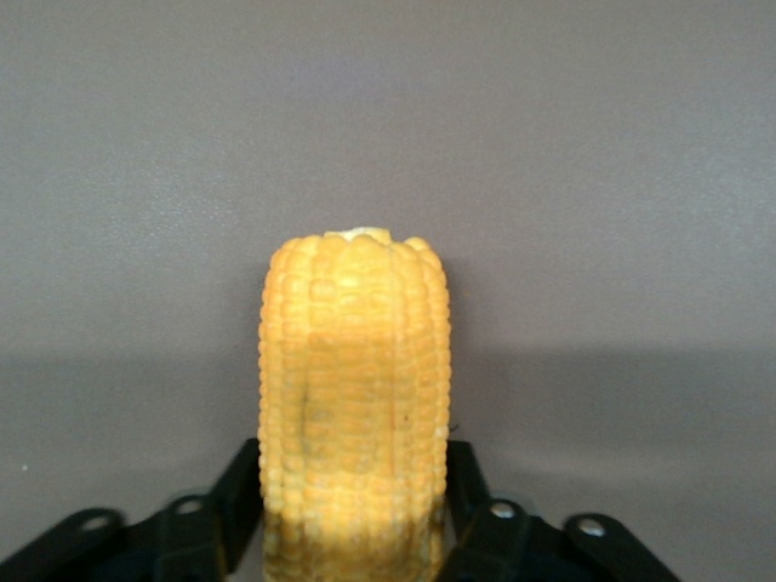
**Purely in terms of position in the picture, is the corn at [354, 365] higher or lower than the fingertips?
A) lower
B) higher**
B) higher

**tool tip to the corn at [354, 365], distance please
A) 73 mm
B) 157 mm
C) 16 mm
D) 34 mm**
A) 73 mm

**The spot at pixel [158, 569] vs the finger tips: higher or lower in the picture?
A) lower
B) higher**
A) lower

